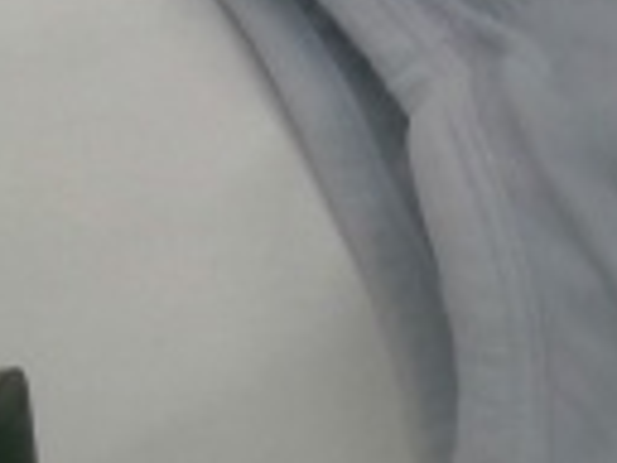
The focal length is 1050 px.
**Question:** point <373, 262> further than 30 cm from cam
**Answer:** no

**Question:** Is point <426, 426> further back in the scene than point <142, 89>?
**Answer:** no

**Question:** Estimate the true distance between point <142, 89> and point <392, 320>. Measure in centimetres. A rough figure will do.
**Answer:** 7 cm

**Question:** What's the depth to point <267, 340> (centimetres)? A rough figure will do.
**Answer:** 19 cm

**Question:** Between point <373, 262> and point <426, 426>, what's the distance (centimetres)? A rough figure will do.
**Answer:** 3 cm

